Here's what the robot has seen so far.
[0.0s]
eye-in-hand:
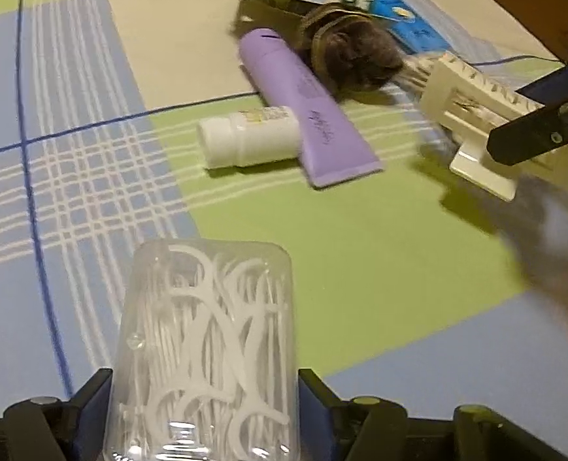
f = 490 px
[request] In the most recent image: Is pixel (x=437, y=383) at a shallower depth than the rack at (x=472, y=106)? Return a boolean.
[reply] true
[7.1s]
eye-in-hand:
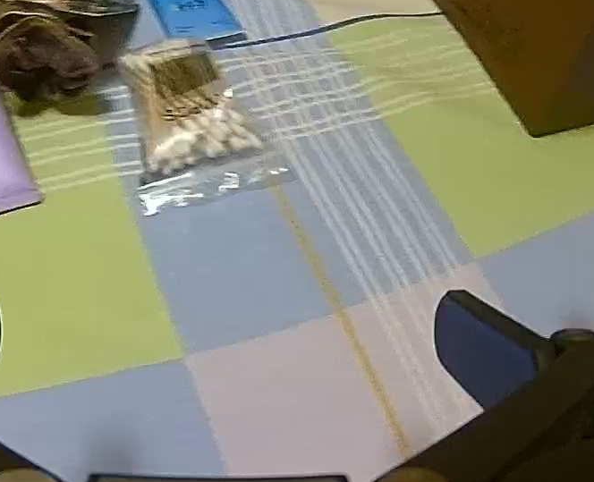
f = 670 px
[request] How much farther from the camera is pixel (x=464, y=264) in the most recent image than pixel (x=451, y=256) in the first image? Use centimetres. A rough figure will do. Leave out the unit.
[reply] 8
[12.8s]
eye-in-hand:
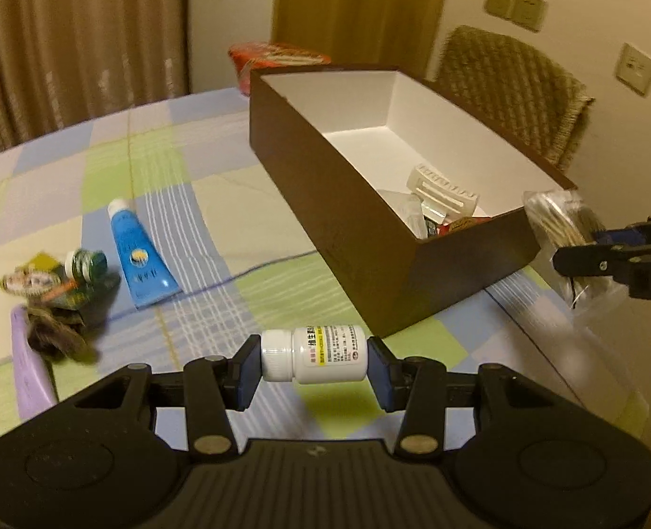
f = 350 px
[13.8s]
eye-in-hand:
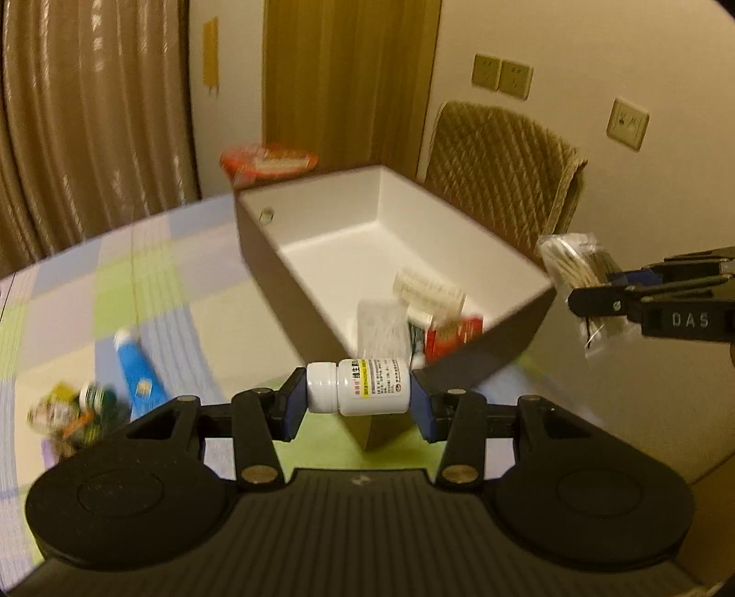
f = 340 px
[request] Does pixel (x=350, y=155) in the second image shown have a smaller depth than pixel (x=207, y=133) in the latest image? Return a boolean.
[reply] true
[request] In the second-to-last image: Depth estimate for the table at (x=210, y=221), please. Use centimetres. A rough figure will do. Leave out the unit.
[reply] 36
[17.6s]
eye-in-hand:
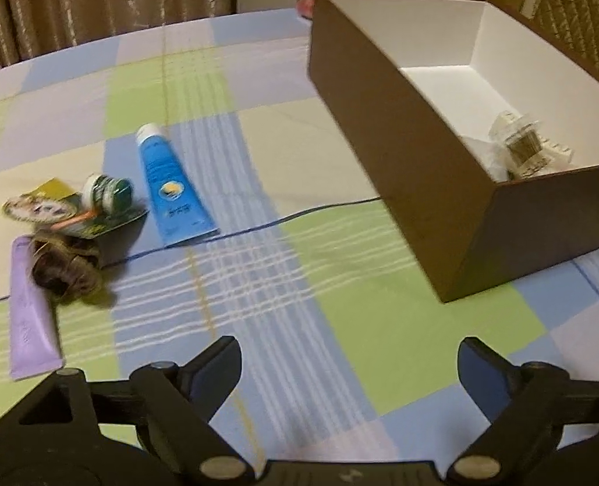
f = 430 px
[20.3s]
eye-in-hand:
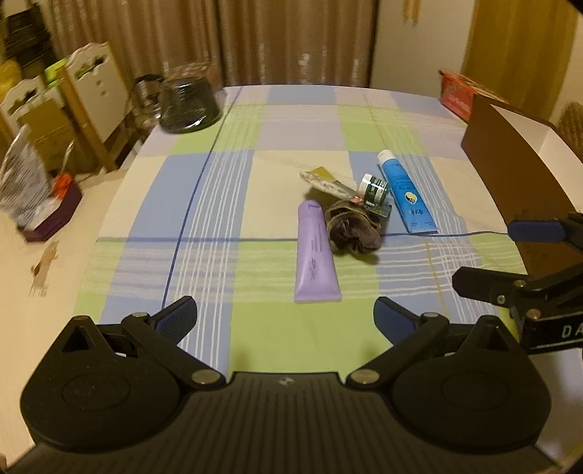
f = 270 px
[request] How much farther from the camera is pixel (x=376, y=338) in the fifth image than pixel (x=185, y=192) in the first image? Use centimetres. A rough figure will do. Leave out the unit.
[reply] 5
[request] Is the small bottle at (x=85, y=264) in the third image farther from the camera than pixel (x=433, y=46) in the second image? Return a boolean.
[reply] false
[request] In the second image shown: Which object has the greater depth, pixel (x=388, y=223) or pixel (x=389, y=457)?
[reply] pixel (x=388, y=223)
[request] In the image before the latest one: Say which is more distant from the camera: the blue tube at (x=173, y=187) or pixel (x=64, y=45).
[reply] pixel (x=64, y=45)
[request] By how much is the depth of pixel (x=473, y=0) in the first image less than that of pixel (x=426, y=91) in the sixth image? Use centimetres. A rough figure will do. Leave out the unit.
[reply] 33
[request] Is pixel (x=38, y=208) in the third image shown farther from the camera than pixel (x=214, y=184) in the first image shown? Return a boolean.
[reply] true
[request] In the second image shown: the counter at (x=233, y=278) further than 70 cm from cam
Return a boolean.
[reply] false
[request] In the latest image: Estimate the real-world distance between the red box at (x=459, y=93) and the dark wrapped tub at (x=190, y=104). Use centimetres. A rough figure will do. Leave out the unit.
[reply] 57
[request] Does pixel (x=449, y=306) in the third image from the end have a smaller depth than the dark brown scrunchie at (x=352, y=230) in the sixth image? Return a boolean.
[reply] false
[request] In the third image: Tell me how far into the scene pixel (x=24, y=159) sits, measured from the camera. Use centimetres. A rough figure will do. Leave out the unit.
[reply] 40
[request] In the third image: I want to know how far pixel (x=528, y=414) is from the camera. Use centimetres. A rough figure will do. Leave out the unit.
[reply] 6
